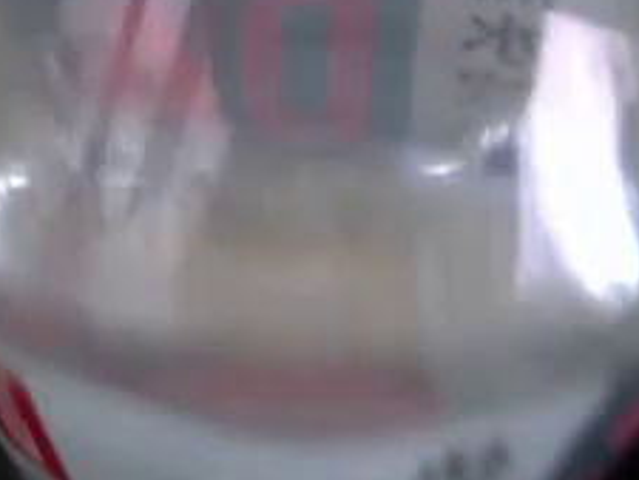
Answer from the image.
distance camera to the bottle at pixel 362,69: 22.9 centimeters
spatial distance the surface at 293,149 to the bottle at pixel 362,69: 3.1 centimeters
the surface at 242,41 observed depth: 22.8 centimeters
